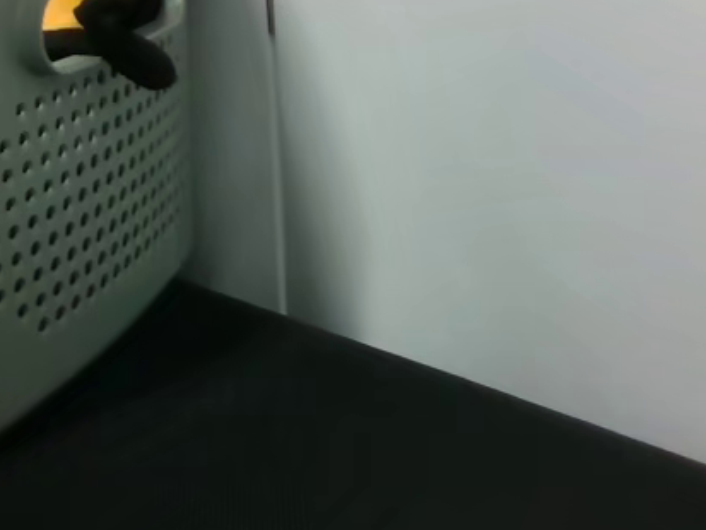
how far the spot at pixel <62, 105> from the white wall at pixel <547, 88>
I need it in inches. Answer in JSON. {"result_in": 7.7}
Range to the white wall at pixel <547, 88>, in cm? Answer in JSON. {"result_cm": 43.3}
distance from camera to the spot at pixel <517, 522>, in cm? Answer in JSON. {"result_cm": 33.8}
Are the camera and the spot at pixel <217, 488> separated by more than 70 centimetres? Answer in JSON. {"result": false}
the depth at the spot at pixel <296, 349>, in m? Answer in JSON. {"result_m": 0.434}
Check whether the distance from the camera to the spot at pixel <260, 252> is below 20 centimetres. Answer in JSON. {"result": false}
